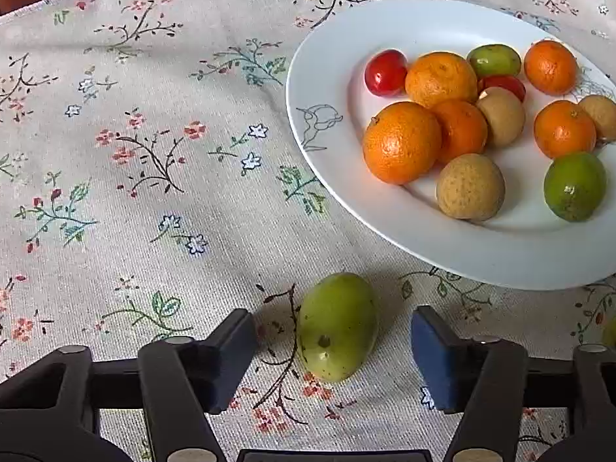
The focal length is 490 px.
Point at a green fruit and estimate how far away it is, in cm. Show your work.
Location: (336, 314)
Opposite edges: (337, 274), (337, 381)
Span in pixels = 381 - 274 = 107 px
Actual span ≈ 3.5 cm
Depth = focal length * actual span / span in pixels = 490 * 3.5 / 107 = 16.0 cm
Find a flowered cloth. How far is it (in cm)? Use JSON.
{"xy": [90, 166], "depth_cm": 20.2}
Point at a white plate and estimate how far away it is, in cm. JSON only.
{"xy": [525, 249], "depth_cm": 18.9}
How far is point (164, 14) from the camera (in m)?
0.270
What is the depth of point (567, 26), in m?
0.314
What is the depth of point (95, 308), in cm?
16.5
